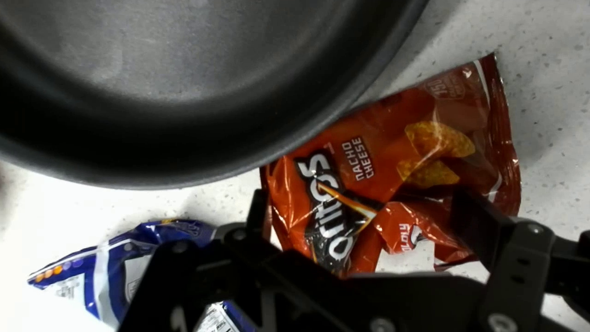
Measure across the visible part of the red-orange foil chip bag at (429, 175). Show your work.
Physical span ≈ 13.6 cm
Opposite edges: (279, 238), (511, 142)
Span in the image = √((511 − 279)² + (238 − 142)²) = 251 px
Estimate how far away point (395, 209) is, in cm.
17.2
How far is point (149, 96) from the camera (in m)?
0.20
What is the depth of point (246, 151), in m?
0.16
